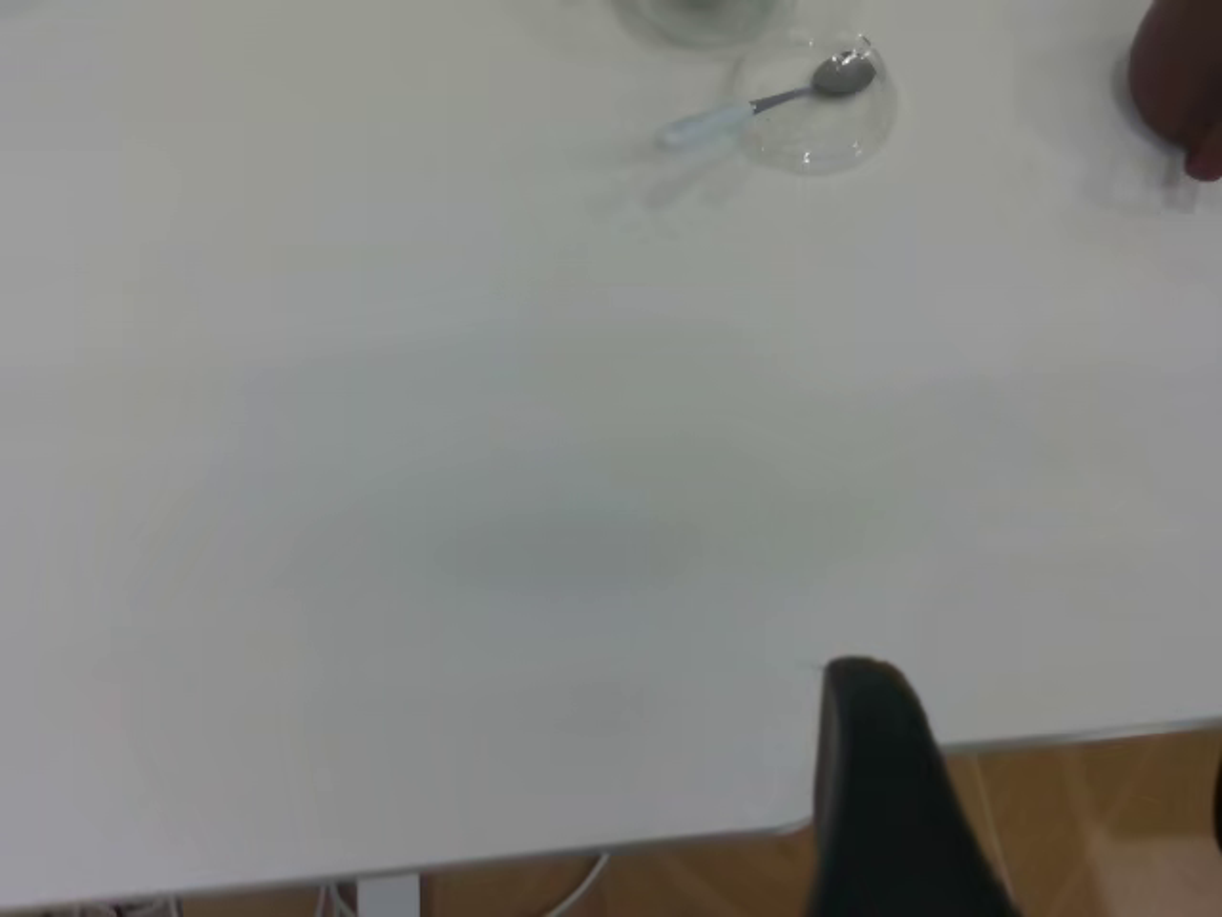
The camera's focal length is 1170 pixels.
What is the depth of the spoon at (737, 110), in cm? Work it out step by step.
Actual span: about 11.9 cm
Edge pixels: (658, 137), (873, 65)
Span in pixels = sqrt((873 - 658)^2 + (137 - 65)^2) = 227 px
Depth = focal length * actual span / span in pixels = 1170 * 11.9 / 227 = 61.3 cm
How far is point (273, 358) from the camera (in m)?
0.533
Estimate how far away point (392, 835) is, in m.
0.444
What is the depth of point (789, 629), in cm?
47.9
